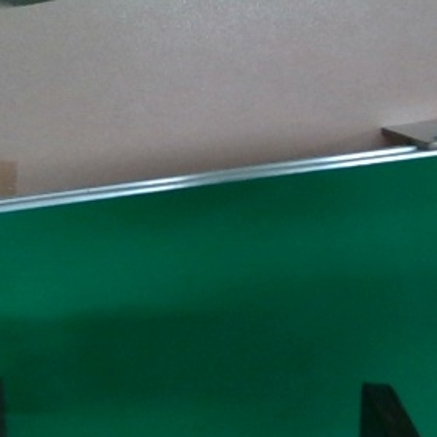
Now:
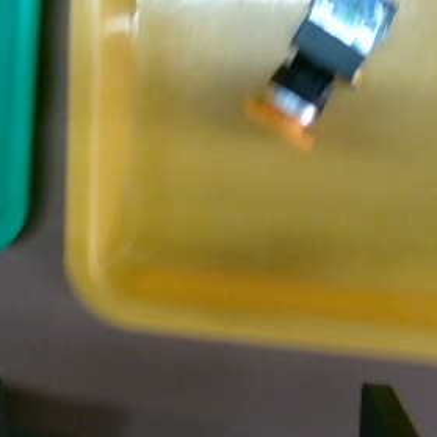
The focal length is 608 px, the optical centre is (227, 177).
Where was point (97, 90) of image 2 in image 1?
out of view
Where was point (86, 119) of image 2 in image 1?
out of view
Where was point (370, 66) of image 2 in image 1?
out of view
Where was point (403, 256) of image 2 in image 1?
out of view
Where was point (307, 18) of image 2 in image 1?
out of view
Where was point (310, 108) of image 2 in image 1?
out of view
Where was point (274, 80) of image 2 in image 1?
out of view
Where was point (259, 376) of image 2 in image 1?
out of view
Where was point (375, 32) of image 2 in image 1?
out of view
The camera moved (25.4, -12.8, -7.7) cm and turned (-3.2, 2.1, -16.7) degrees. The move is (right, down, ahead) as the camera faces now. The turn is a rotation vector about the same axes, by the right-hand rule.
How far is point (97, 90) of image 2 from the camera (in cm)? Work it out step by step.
Same point in image 1: out of view, so can't triangulate
Depth by eye ≈ 29.0 cm
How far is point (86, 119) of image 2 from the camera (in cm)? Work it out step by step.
Same point in image 1: out of view, so can't triangulate
Depth by eye ≈ 29.2 cm
